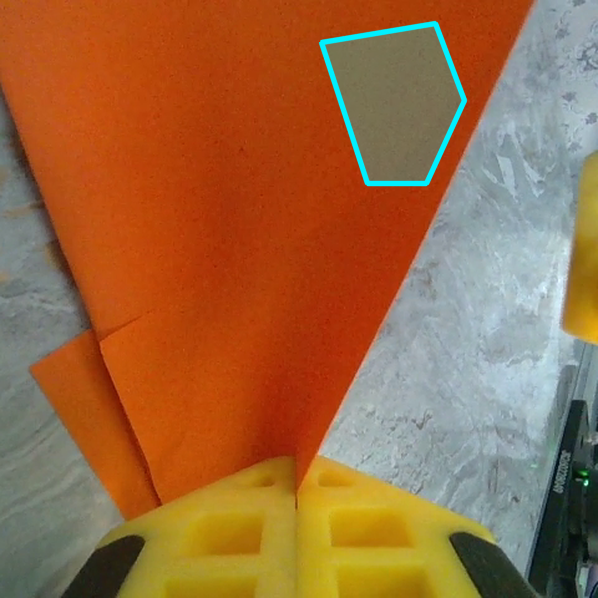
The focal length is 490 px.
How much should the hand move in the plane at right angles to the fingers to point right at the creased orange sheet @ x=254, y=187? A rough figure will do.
Left 7 mm, up 52 mm.
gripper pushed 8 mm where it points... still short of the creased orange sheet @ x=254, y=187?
Yep.
